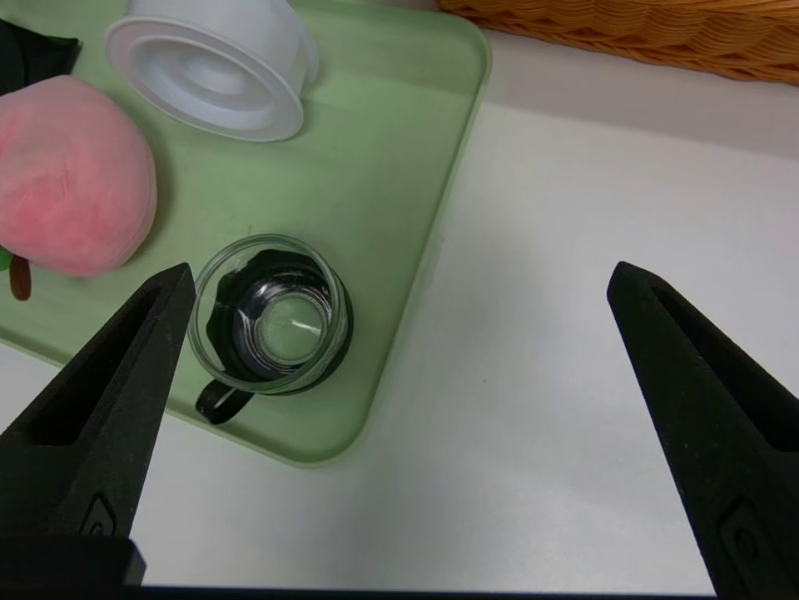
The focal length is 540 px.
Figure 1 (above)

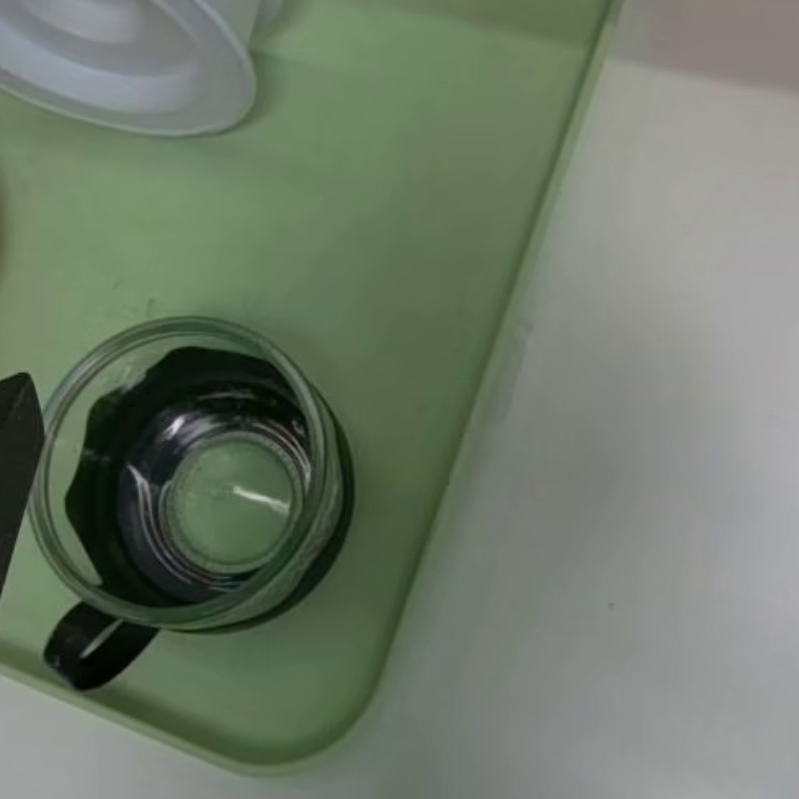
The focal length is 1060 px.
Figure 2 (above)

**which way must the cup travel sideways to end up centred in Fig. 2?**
Right.

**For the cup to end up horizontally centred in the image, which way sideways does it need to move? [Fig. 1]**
Right.

